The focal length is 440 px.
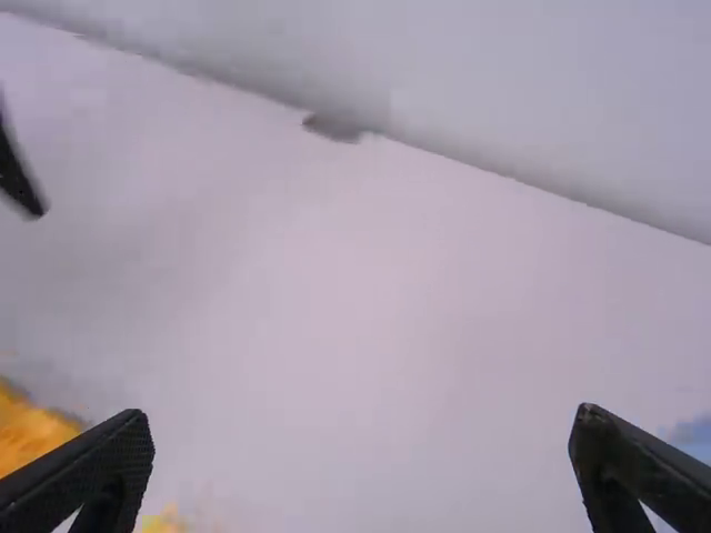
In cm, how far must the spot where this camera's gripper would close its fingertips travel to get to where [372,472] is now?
18.0

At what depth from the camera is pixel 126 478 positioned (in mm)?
85

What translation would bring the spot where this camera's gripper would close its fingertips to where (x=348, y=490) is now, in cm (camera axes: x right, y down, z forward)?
(-0.6, 9.0, 15.3)

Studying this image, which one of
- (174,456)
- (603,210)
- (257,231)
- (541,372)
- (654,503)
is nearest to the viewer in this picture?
(654,503)

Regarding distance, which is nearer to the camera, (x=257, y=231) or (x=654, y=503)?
(x=654, y=503)

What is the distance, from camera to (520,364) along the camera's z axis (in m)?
0.304

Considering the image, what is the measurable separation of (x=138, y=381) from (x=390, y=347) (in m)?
0.168

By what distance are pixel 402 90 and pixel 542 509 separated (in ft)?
1.255

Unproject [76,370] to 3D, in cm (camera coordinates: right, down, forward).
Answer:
(-18.3, 6.4, 28.1)

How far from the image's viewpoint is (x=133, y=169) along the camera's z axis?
406 mm

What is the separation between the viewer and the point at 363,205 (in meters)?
0.394

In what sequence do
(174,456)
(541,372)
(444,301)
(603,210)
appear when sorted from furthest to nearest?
(603,210) > (444,301) > (541,372) > (174,456)

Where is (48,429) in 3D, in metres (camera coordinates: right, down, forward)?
(-0.165, 0.084, 0.231)

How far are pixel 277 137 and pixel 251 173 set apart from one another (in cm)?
6.3

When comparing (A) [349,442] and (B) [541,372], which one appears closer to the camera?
(A) [349,442]

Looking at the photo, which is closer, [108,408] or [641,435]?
[641,435]

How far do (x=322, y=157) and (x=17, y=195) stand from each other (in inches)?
10.88

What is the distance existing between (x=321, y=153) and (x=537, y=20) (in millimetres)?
220

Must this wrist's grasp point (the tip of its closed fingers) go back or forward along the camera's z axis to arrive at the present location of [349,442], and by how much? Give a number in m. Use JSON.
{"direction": "forward", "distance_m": 0.169}

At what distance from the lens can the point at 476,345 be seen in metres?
0.311

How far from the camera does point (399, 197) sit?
0.405 meters

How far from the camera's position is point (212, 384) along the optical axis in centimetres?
28.1

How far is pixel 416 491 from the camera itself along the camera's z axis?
249mm

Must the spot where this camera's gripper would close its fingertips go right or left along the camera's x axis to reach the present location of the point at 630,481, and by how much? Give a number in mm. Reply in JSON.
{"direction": "right", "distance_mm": 47}

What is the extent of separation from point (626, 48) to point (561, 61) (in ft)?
0.152

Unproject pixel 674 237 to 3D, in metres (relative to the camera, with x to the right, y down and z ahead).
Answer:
(0.293, -0.032, 0.397)

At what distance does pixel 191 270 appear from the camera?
33.7 cm
